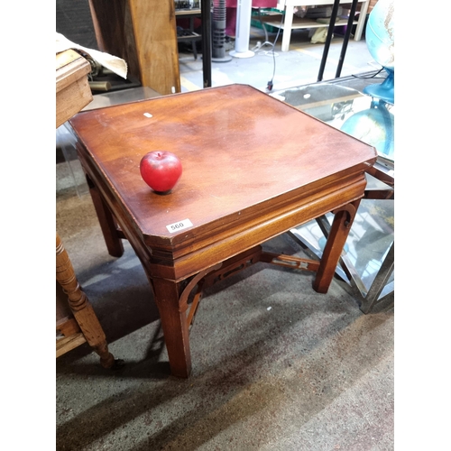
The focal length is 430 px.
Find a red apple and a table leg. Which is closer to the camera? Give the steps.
Red apple: at (161, 170), depth ≈ 75.3 cm
Table leg: at (81, 306), depth ≈ 85.4 cm
Compare the depths: 75.3 < 85.4
Closer: red apple
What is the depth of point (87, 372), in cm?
109.0
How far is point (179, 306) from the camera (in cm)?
84.8
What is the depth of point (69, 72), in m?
0.680
